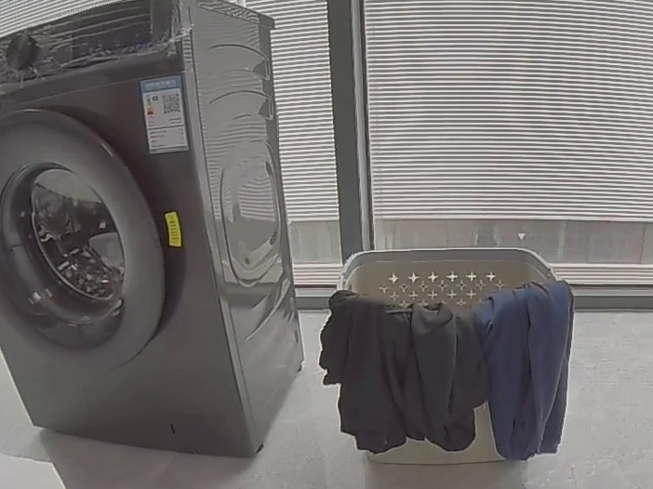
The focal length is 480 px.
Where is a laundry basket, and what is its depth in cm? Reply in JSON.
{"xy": [457, 277], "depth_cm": 98.6}
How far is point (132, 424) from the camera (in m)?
0.903
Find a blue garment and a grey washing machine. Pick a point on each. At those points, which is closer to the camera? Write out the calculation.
Blue garment: pixel (525, 327), depth ≈ 72.5 cm
Grey washing machine: pixel (110, 143), depth ≈ 65.3 cm
Depths: 65.3 < 72.5
Closer to the camera: grey washing machine
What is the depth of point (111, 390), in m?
0.868
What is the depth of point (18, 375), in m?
0.891
